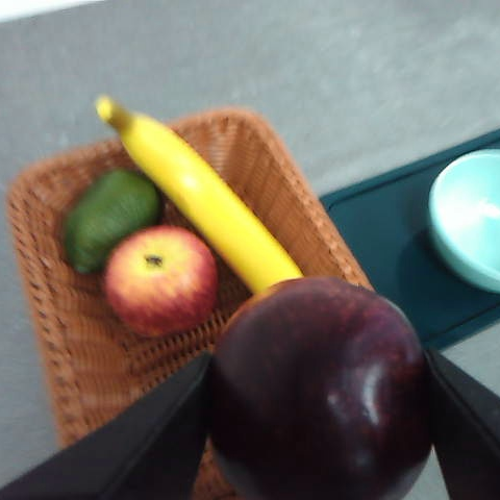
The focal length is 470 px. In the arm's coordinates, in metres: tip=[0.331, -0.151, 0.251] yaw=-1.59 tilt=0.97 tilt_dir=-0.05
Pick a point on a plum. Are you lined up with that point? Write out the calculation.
Plum: at (321, 390)
Spot straight below the gripper: (324, 364)
Offset right in the picture ≈ -0.002 m
Offset up in the picture ≈ -0.016 m
Picture right, in the arm's axes = (cos(yaw), sin(yaw)) = (cos(-1.59), sin(-1.59)) = (-0.019, -1.000)
Picture up, in the arm's axes = (-sin(yaw), cos(yaw)) = (1.000, -0.019)
Move = offset right × picture right + offset up × picture up = -0.002 × (-0.019, -1.000) + (-0.016) × (1.000, -0.019) = (-0.016, 0.002) m
Target = tip + move = (0.331, -0.151) + (-0.016, 0.002) = (0.315, -0.149) m
Length of the move = √((-0.016)² + 0.002²) = 0.016 m
Lined up (within 0.02 m)? 0.016 < 0.02, so yes
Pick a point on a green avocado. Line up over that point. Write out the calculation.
Green avocado: at (110, 213)
Spot straight below the gripper: (324, 364)
Offset right in the picture ≈ -0.138 m
Offset up in the picture ≈ 0.162 m
Picture right, in the arm's axes = (cos(yaw), sin(yaw)) = (cos(-1.59), sin(-1.59)) = (-0.019, -1.000)
Picture up, in the arm's axes = (-sin(yaw), cos(yaw)) = (1.000, -0.019)
Move = offset right × picture right + offset up × picture up = -0.138 × (-0.019, -1.000) + 0.162 × (1.000, -0.019) = (0.165, 0.135) m
Target = tip + move = (0.331, -0.151) + (0.165, 0.135) = (0.496, -0.016) m
Length of the move = √(0.165² + 0.135²) = 0.213 m
Lined up to begin with (within 0.02 m)? 0.213 ≥ 0.02, so no
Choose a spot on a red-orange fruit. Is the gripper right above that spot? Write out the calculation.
Red-orange fruit: at (159, 279)
Spot straight below the gripper: (324, 364)
Offset right in the picture ≈ -0.093 m
Offset up in the picture ≈ 0.105 m
Picture right, in the arm's axes = (cos(yaw), sin(yaw)) = (cos(-1.59), sin(-1.59)) = (-0.019, -1.000)
Picture up, in the arm's axes = (-sin(yaw), cos(yaw)) = (1.000, -0.019)
Move = offset right × picture right + offset up × picture up = -0.093 × (-0.019, -1.000) + 0.105 × (1.000, -0.019) = (0.107, 0.091) m
Target = tip + move = (0.331, -0.151) + (0.107, 0.091) = (0.438, -0.060) m
Length of the move = √(0.107² + 0.091²) = 0.140 m
Lined up (within 0.02 m)? 0.140 ≥ 0.02, so no
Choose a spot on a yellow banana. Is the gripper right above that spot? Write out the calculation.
Yellow banana: at (199, 195)
Spot straight below the gripper: (324, 364)
Offset right in the picture ≈ -0.080 m
Offset up in the picture ≈ 0.179 m
Picture right, in the arm's axes = (cos(yaw), sin(yaw)) = (cos(-1.59), sin(-1.59)) = (-0.019, -1.000)
Picture up, in the arm's axes = (-sin(yaw), cos(yaw)) = (1.000, -0.019)
Move = offset right × picture right + offset up × picture up = -0.080 × (-0.019, -1.000) + 0.179 × (1.000, -0.019) = (0.181, 0.077) m
Target = tip + move = (0.331, -0.151) + (0.181, 0.077) = (0.512, -0.074) m
Length of the move = √(0.181² + 0.077²) = 0.197 m
Lined up (within 0.02 m)? 0.197 ≥ 0.02, so no
